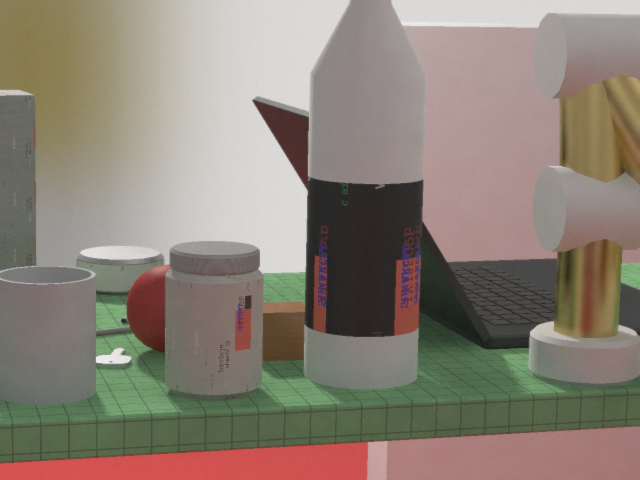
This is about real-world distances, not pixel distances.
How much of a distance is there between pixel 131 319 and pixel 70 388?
148mm

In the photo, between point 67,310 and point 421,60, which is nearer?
point 67,310

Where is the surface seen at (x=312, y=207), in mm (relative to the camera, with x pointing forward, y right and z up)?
(1201, -6, 24)

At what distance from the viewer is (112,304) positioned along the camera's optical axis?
148.2 centimetres

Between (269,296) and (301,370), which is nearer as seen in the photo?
(301,370)

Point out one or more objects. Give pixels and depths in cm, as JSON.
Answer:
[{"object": "can", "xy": [118, 266], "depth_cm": 151.4}, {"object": "key", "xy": [114, 360], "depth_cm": 125.3}]

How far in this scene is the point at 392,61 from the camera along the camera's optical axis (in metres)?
1.167

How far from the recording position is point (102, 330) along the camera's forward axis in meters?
1.353

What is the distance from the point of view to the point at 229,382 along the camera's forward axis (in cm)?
115.0

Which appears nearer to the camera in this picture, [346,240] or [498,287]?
[346,240]

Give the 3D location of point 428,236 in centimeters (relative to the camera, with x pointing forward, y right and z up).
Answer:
(130.0, 8.8, 0.3)

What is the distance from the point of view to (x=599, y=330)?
1.227m

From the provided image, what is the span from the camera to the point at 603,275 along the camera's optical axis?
1.220m

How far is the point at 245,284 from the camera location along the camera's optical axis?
114.4 centimetres

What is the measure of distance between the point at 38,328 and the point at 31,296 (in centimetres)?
2.3

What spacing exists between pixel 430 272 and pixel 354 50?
254 millimetres

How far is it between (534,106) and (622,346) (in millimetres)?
2170

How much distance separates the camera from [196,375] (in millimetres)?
1148
